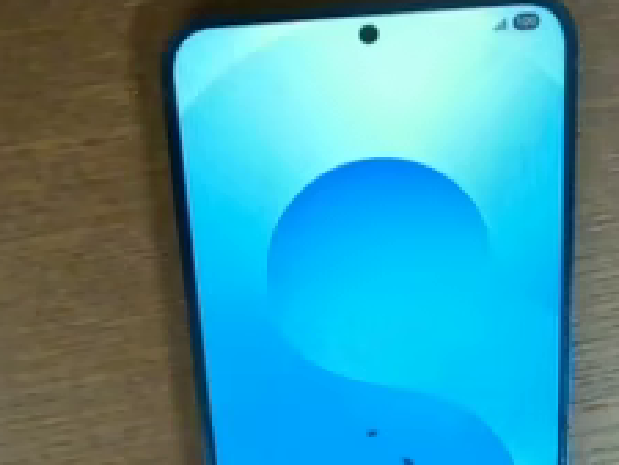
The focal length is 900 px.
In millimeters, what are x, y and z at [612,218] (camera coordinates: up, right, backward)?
(3, 62, -183)

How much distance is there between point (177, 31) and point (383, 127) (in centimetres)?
4.2

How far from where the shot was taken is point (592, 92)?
0.580 feet

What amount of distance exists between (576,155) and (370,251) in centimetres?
4.6

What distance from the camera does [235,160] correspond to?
167 mm

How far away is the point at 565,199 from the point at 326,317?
51mm

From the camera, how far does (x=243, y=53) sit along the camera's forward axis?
0.162 meters

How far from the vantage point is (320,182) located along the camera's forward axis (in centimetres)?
16.8

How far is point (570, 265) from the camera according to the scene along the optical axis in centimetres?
17.7

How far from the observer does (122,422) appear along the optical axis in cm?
18.7

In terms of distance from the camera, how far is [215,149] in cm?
16.6

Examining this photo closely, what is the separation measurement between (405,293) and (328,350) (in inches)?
0.75

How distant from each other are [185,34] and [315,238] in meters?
0.044

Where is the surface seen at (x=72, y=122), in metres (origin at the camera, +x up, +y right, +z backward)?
(0.021, -0.045, -0.172)

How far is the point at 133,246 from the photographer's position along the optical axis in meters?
0.178

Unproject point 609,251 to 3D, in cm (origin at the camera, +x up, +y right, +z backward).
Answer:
(-0.4, 6.2, -18.5)

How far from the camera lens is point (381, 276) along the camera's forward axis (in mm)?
173

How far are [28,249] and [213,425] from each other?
2.01 inches
